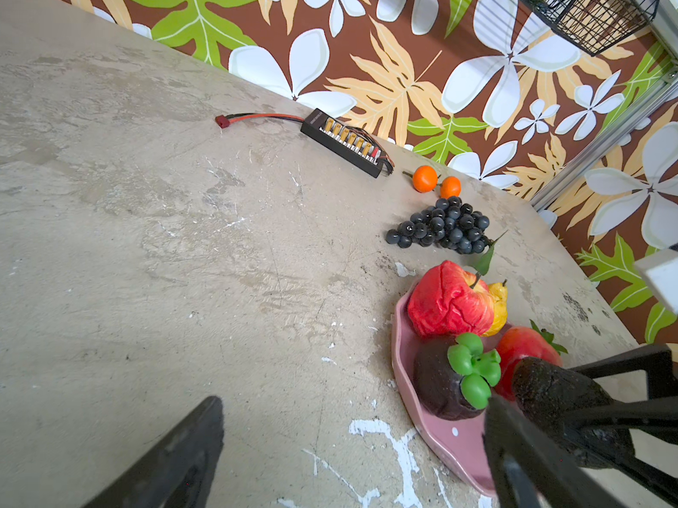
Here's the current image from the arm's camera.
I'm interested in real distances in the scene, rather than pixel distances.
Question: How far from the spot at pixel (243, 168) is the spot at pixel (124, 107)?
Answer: distance from the spot at pixel (124, 107) to the spot at pixel (243, 168) is roughly 0.129 meters

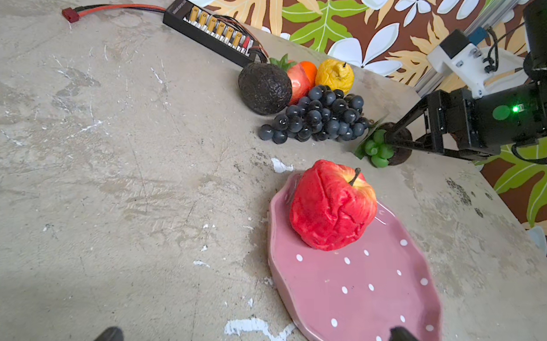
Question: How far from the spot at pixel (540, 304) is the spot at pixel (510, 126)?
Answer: distance from the spot at pixel (510, 126) to the spot at pixel (540, 304) is roughly 0.293 meters

